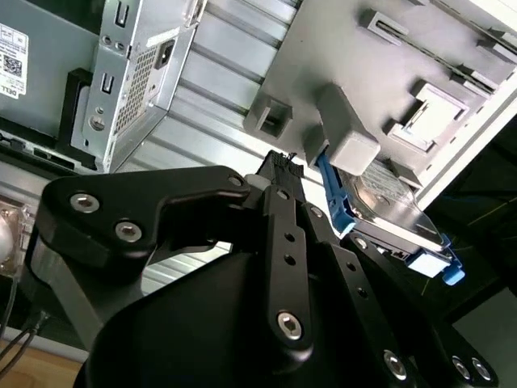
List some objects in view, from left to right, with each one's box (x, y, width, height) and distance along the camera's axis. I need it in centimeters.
1. grey metal computer case: [0, 0, 206, 173]; 18.1 cm
2. grey plastic panel: [253, 0, 262, 175]; 31.3 cm

